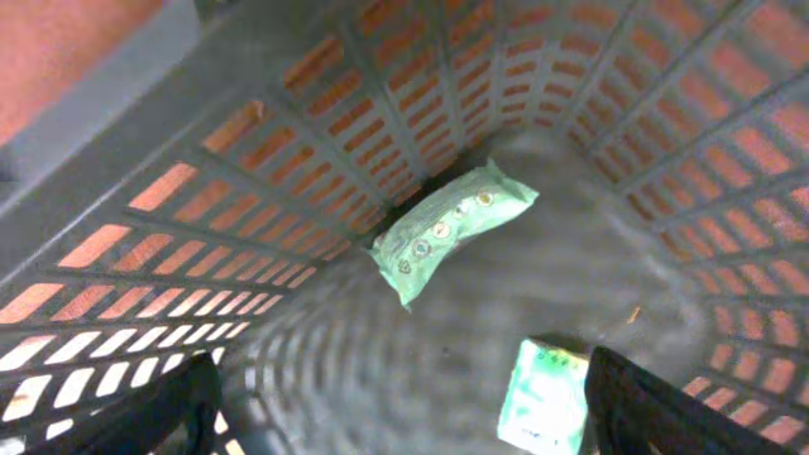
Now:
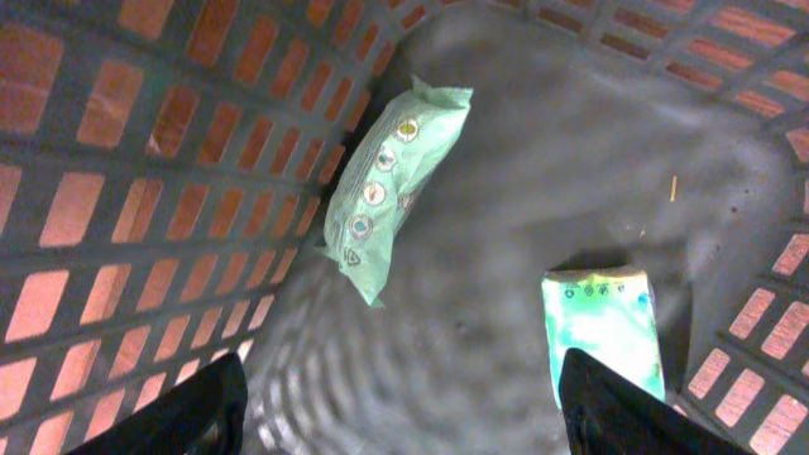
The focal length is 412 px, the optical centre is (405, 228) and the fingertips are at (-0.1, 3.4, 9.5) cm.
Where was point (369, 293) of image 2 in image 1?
[406, 297]
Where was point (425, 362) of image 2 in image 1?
[408, 367]
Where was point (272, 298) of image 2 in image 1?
[314, 271]
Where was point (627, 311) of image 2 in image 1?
[573, 384]
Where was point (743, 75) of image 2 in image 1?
[704, 260]
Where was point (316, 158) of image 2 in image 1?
[404, 185]
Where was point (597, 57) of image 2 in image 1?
[620, 206]
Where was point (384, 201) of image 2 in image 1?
[445, 238]
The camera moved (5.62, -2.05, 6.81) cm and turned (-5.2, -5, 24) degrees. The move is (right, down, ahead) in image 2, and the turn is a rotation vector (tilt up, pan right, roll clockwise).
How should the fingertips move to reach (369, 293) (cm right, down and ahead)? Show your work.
Match in image 1: (406, 297)
Lens distortion: small
Corrected for the turn = (406, 297) rotated by (5.2, 5, -24) degrees = (461, 247)
Parallax in x = 461 − 369 = 92 px
Pixels from centre = 461 − 405 = 56 px
Depth = (focal length × move right − pixels from centre × move ahead) ÷ parallax = (412 × 5.62 − 56 × 6.81) ÷ 92 = (2315.44 − 381.36) ÷ 92 = 1934.08 ÷ 92 = 21.0 cm
Right of the camera = (x − centre x) × depth ÷ focal length = (369 − 405) × 21.0 ÷ 412 = -1.8 cm
Down from the camera = (y − centre y) × depth ÷ focal length = (293 − 228) × 21.0 ÷ 412 = 3.3 cm
Offset = (right, down, depth) − fingertips = (-1.8, 3.3, 21.0) − (-0.1, 3.4, 9.5) = (-1.7, -0.1, 11.5) cm
Would closing now pinch that exact spot? no
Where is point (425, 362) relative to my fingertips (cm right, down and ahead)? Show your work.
Match in image 1: (408, 367)
Lens distortion: small
Corrected for the turn = (408, 367) rotated by (5.2, 5, -24) degrees = (490, 308)
Parallax in x = 490 − 425 = 65 px
Pixels from centre = 490 − 405 = 85 px
Depth = (focal length × move right − pixels from centre × move ahead) ÷ parallax = (412 × 5.62 − 85 × 6.81) ÷ 65 = (2315.44 − 578.85) ÷ 65 = 1736.59 ÷ 65 = 26.7 cm
Right of the camera = (x − centre x) × depth ÷ focal length = (425 − 405) × 26.7 ÷ 412 = 1.3 cm
Down from the camera = (y − centre y) × depth ÷ focal length = (362 − 228) × 26.7 ÷ 412 = 8.7 cm
Offset = (right, down, depth) − fingertips = (1.3, 8.7, 26.7) − (-0.1, 3.4, 9.5) = (1.4, 5.3, 17.2) cm
Would closing now pinch that exact spot? no
